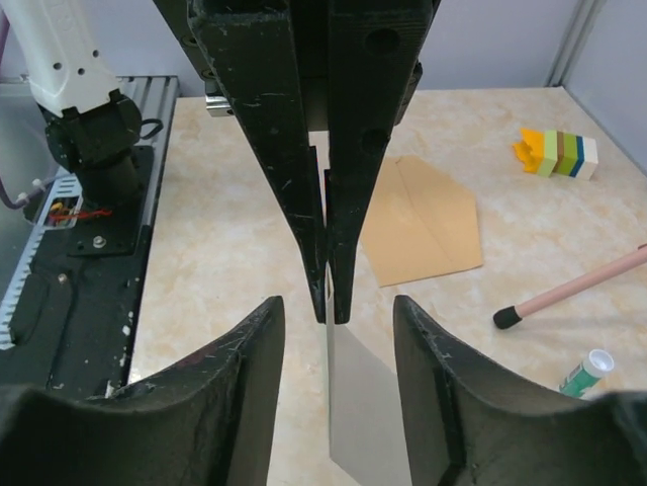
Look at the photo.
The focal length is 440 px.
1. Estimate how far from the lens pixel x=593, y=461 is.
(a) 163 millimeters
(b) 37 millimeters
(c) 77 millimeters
b
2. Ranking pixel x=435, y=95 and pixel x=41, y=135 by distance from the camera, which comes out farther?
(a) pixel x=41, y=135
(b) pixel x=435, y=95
b
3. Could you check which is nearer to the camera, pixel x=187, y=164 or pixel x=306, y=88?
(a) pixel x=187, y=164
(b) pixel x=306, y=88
b
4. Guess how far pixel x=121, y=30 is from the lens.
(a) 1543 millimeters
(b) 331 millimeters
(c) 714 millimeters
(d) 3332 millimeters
c
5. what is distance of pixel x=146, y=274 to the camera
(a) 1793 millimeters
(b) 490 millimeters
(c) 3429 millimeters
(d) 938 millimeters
b
